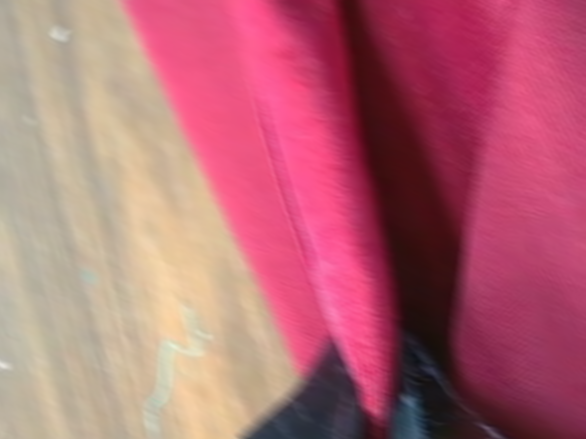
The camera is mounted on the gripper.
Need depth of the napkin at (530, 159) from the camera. About 117mm
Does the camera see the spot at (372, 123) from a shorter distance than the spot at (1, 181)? Yep
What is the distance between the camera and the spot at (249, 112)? About 158mm
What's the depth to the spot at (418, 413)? About 97mm
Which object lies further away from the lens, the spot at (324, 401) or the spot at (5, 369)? The spot at (5, 369)
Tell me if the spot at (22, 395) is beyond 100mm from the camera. Yep
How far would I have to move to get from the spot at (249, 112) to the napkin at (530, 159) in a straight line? About 61mm
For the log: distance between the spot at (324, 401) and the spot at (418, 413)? About 13mm
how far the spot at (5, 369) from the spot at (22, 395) About 11mm
